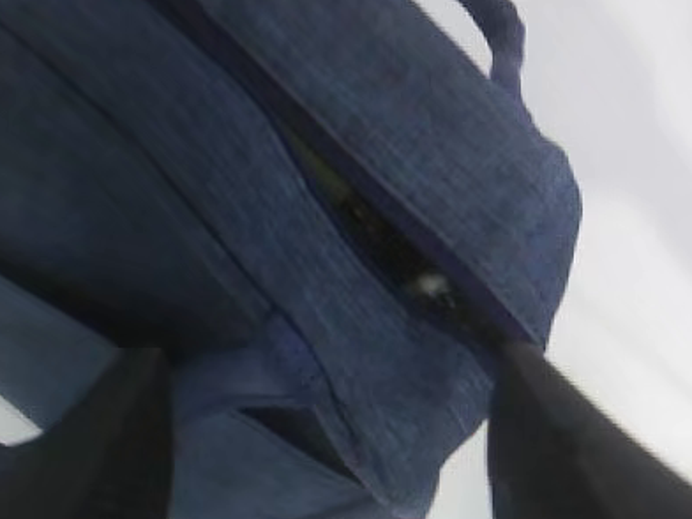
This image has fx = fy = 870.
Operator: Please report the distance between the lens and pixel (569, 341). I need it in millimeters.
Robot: 442 millimetres.
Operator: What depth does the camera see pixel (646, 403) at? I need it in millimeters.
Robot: 468 millimetres.
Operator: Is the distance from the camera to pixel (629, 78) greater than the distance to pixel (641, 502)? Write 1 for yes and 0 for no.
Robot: 1
